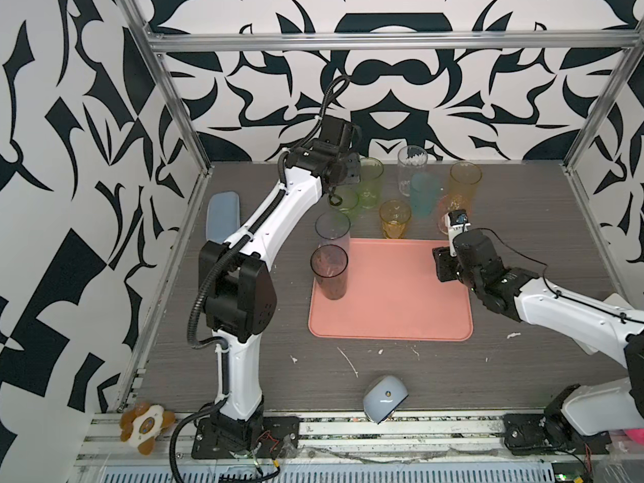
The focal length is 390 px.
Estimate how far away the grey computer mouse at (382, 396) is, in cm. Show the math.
Real size ≈ 6.6 cm
Opposite edges: (369, 383), (395, 409)
Apparent size = √((395 − 369)² + (409 − 383)²) = 37 px
Depth = focal length × real size / apparent size = 390 × 6.6 / 37 = 69.6 cm
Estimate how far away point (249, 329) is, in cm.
52.9
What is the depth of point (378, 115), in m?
1.158
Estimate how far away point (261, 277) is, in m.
0.518
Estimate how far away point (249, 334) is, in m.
0.536
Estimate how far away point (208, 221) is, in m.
1.062
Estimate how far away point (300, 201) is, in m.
0.598
